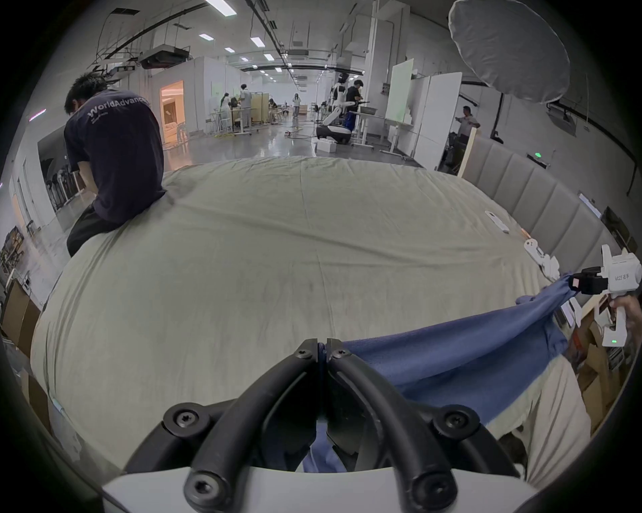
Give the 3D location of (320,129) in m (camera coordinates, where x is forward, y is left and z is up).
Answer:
(3.294, 0.004, 2.541)

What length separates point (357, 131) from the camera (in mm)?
4093

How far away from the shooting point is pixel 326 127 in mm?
3251

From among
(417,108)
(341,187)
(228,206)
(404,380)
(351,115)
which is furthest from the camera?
(351,115)

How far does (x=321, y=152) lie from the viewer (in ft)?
9.39

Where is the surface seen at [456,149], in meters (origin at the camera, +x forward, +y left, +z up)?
(3.225, -3.100, 2.469)

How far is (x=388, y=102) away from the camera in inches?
127.37

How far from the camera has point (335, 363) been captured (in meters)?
0.08

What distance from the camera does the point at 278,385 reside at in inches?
2.53

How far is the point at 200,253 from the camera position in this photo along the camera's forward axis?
1.111ft

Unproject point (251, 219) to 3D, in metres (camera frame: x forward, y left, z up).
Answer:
(0.434, 0.165, 0.088)

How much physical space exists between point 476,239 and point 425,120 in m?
3.28

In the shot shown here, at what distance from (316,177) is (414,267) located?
48.3 centimetres

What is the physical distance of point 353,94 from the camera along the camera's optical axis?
3.20m

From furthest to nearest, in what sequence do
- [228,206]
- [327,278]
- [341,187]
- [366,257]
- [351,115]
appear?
[351,115] > [341,187] > [228,206] > [366,257] > [327,278]

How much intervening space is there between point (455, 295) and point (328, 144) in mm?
3109

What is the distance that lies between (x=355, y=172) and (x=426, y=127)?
2996mm

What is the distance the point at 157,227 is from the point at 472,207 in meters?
1.16

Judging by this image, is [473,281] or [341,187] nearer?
[473,281]

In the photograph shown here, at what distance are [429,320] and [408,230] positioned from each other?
10.13 inches

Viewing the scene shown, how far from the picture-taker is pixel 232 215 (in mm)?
444

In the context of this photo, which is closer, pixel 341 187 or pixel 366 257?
pixel 366 257

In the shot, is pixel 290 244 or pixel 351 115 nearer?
pixel 290 244
